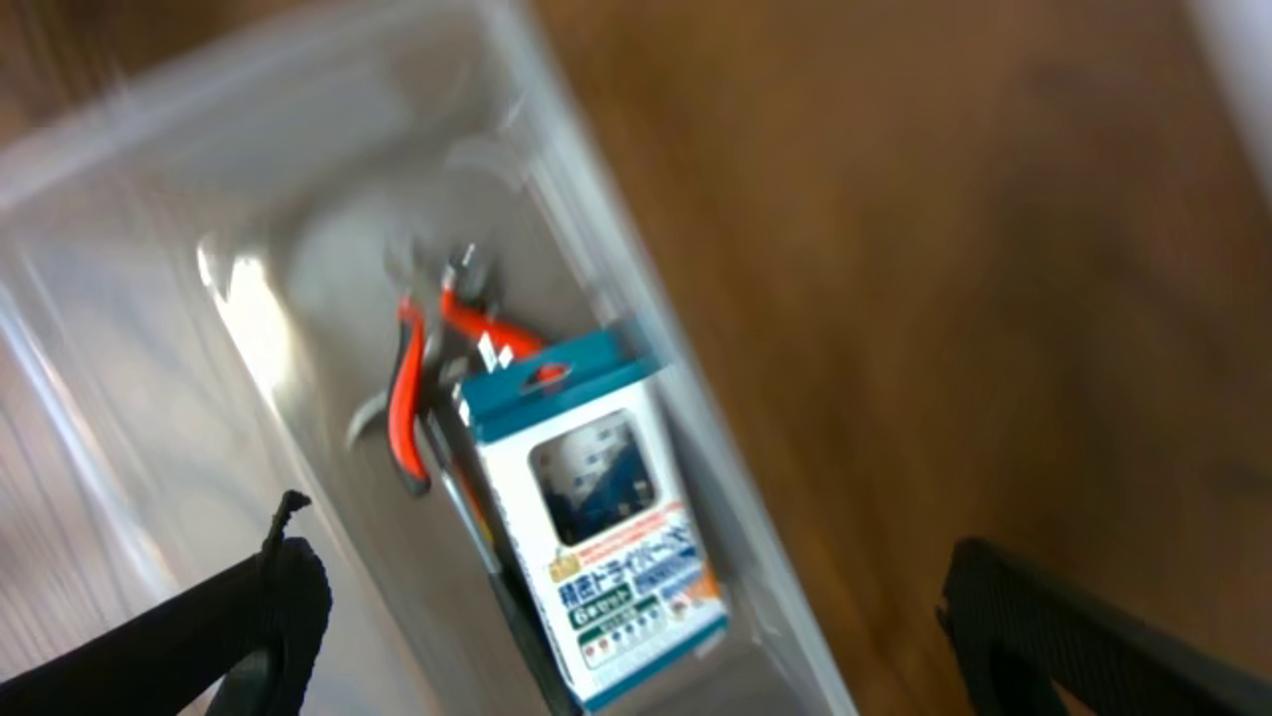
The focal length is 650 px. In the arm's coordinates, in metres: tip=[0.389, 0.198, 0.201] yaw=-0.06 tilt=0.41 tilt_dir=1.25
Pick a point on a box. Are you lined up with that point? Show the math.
Box: pixel (563, 416)
Going straight down, the gripper lands at: (584, 425)
Gap right in the image ~ -0.009 m
Gap up in the image ~ 0.004 m
Image right, in the arm's axes = (cos(yaw), sin(yaw)) = (cos(-0.06), sin(-0.06)) = (0.998, -0.060)
Image up, in the arm's axes = (-sin(yaw), cos(yaw)) = (0.060, 0.998)
Move = gap right * image right + gap up * image up = -0.009 * (0.998, -0.060) + 0.004 * (0.060, 0.998) = (-0.009, 0.005) m
Goal = tip + move = (0.389, 0.198) + (-0.009, 0.005) = (0.380, 0.203) m
Distance to move = sqrt((-0.009)**2 + 0.005**2) = 0.010 m
Lined up (within 0.02 m)? 0.010 < 0.02, so yes
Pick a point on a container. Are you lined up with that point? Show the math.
Container: pixel (368, 130)
Going straight down, the gripper lands at: (584, 425)
Gap right in the image ~ -0.098 m
Gap up in the image ~ 0.130 m
Image right, in the arm's axes = (cos(yaw), sin(yaw)) = (cos(-0.06), sin(-0.06)) = (0.998, -0.060)
Image up, in the arm's axes = (-sin(yaw), cos(yaw)) = (0.060, 0.998)
Move = gap right * image right + gap up * image up = -0.098 * (0.998, -0.060) + 0.130 * (0.060, 0.998) = (-0.090, 0.136) m
Goal = tip + move = (0.389, 0.198) + (-0.090, 0.136) = (0.299, 0.334) m
Distance to move = sqrt((-0.090)**2 + 0.136**2) = 0.163 m
Lined up (within 0.02 m)? 0.163 >= 0.02, so no
